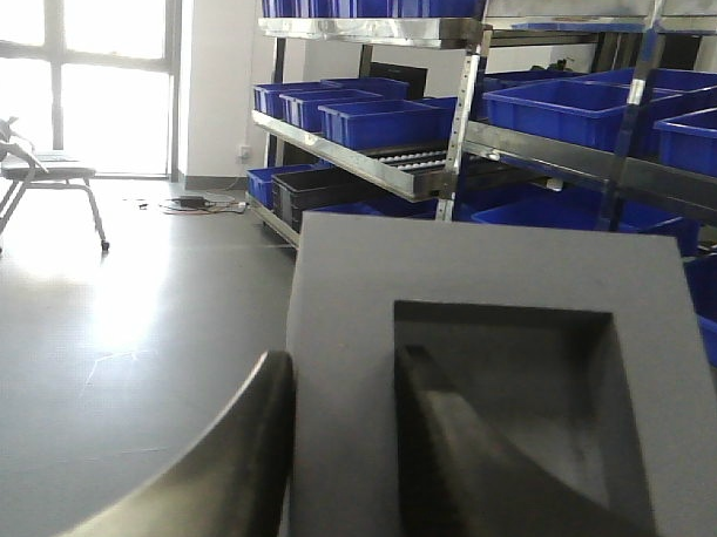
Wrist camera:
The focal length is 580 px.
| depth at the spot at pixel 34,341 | 217.8 centimetres |
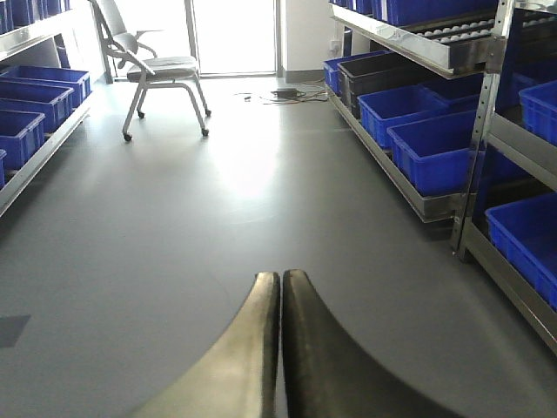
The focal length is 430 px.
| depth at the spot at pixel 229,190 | 225.5 centimetres |
